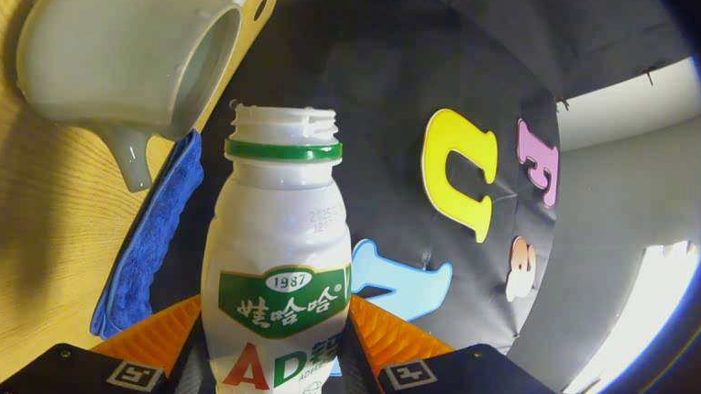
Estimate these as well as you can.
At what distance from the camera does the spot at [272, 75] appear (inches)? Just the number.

21.7

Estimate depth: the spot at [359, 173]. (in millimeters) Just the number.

595

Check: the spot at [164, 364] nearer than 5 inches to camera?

yes

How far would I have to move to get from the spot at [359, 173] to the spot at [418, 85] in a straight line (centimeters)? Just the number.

30.1

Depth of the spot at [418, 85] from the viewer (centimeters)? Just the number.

66.3

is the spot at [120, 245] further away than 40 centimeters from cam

no

